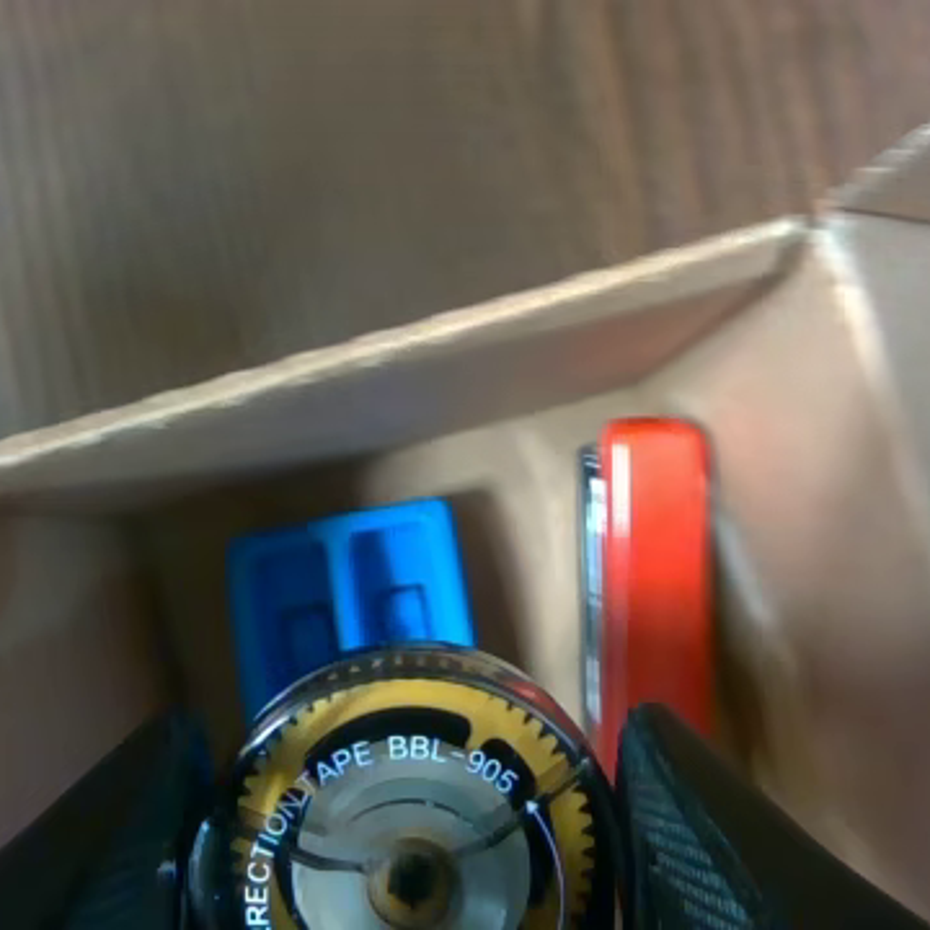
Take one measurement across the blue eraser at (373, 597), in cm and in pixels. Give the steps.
Physical span ≈ 5.2 cm
Endpoints: (232, 629), (459, 579)
Apparent span = sqrt((459 - 232)^2 + (629 - 579)^2) = 232 px
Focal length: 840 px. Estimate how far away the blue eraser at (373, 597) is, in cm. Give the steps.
Depth = focal length * physical span / apparent span = 840 * 5.2 / 232 = 18.8 cm
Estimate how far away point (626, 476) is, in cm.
16.9
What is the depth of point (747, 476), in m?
0.16
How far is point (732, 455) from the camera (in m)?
0.16
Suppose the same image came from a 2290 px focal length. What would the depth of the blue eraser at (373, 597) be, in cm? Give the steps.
Depth = focal length * physical span / apparent span = 2290 * 5.2 / 232 = 51.3 cm
